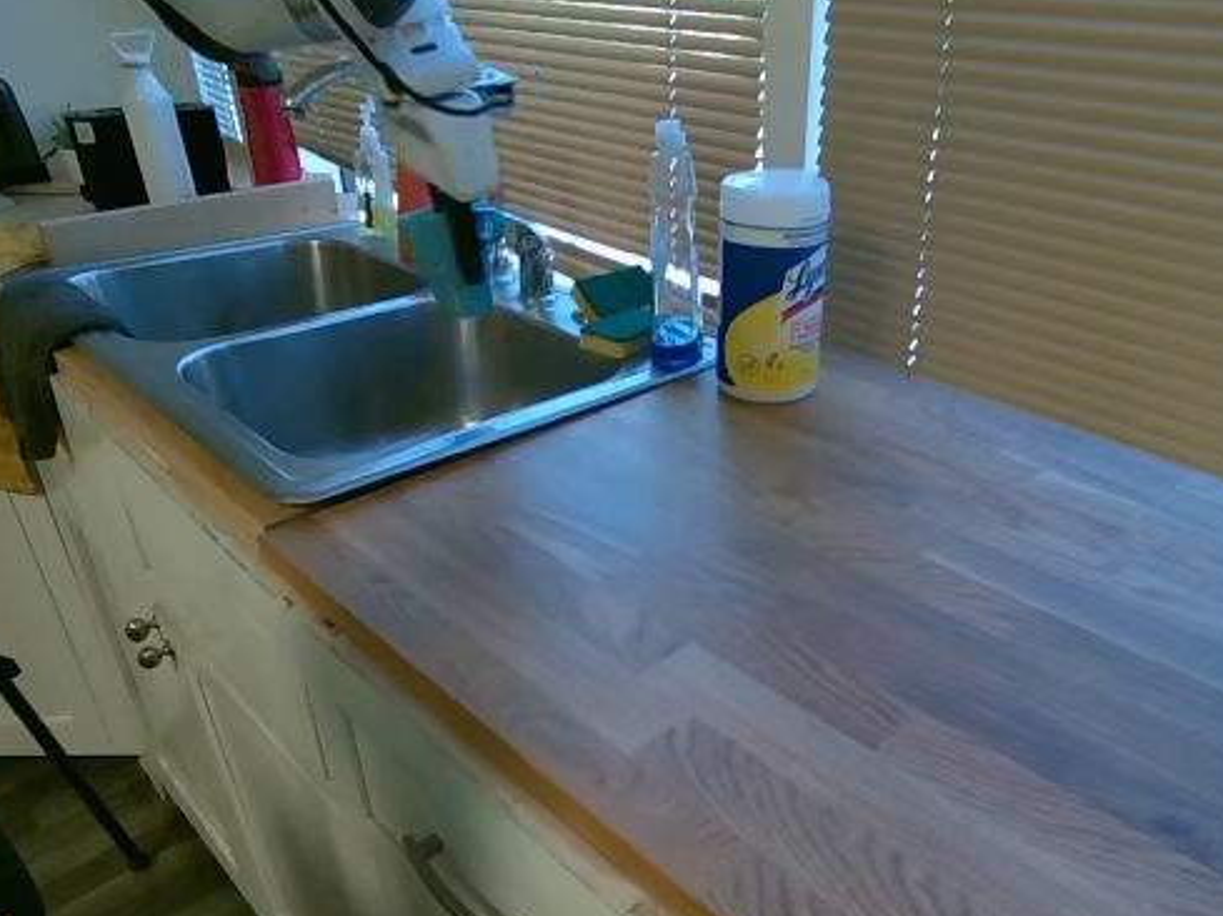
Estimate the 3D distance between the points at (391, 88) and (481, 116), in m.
0.073
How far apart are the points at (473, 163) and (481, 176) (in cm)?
1.1
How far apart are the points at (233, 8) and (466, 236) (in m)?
0.256
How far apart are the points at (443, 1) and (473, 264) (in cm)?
21.5
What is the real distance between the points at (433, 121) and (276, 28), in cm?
11.8
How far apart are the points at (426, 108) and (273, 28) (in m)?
0.113
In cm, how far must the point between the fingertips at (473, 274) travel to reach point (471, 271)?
1.2
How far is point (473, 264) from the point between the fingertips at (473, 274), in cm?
1.6
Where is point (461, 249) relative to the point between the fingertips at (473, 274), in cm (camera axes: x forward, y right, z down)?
-3.1, -0.4, -1.4
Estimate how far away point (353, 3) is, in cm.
65.8
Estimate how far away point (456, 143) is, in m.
0.758
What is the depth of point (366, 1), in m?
0.660
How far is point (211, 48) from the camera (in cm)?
69.8
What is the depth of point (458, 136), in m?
0.757
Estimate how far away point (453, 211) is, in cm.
86.0
